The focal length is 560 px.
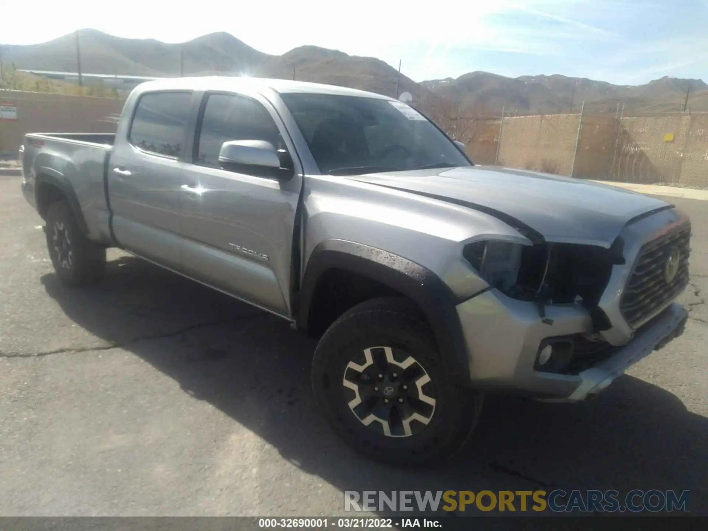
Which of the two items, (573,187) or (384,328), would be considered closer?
(384,328)

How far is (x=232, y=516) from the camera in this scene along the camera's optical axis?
7.98 feet

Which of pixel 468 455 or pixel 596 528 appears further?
pixel 468 455

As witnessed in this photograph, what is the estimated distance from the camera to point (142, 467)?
107 inches

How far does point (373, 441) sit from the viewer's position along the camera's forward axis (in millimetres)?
2779

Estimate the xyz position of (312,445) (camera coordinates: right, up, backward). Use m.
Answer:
(-0.22, -0.95, -2.95)

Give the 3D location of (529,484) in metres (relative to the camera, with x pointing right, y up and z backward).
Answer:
(0.86, -1.07, -2.73)

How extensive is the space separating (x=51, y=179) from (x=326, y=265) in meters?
3.47

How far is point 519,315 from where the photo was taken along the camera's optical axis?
2260 millimetres

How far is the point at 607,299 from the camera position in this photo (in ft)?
7.82

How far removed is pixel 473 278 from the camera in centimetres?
232

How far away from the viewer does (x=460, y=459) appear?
2.89 meters

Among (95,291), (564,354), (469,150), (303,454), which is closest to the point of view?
(564,354)

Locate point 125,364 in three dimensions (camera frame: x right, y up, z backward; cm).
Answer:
(-154, -67, -378)

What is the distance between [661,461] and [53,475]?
120 inches

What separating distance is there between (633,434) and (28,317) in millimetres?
4414

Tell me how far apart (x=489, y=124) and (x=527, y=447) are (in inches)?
924

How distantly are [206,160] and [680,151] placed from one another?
20.2m

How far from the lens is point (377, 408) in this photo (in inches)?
110

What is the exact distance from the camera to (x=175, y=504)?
2482 mm

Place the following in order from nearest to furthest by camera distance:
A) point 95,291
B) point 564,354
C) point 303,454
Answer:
1. point 564,354
2. point 303,454
3. point 95,291

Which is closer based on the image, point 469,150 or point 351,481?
point 351,481

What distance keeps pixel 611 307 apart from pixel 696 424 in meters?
1.46
